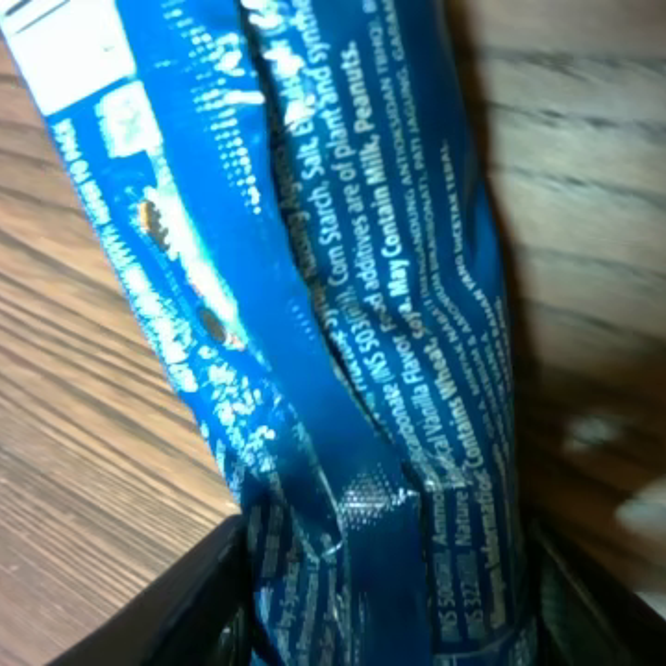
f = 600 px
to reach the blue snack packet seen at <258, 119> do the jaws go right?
no
